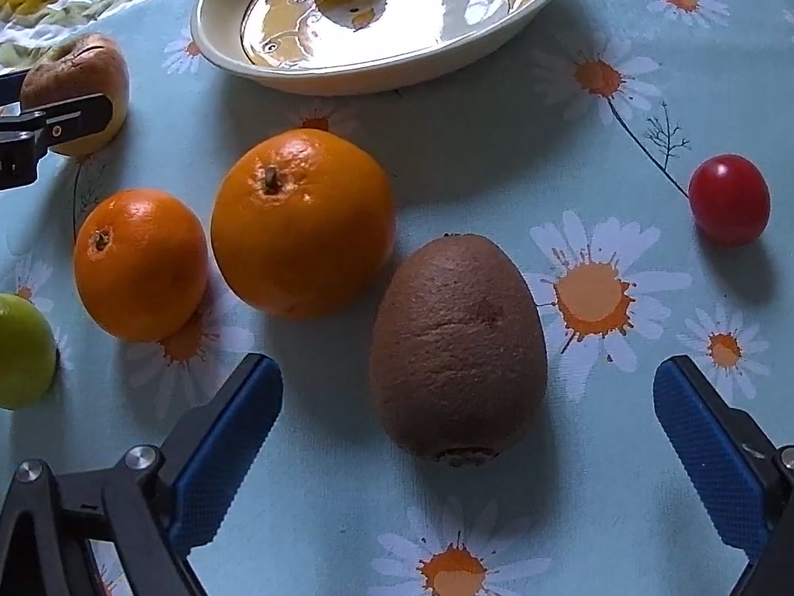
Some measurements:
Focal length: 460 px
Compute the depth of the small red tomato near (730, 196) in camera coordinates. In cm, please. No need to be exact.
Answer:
14 cm
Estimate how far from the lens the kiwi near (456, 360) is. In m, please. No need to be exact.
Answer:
0.11 m
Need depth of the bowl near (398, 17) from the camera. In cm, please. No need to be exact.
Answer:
21 cm
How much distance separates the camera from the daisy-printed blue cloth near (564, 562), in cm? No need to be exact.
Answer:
11 cm
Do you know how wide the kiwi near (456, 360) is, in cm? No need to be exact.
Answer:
5 cm
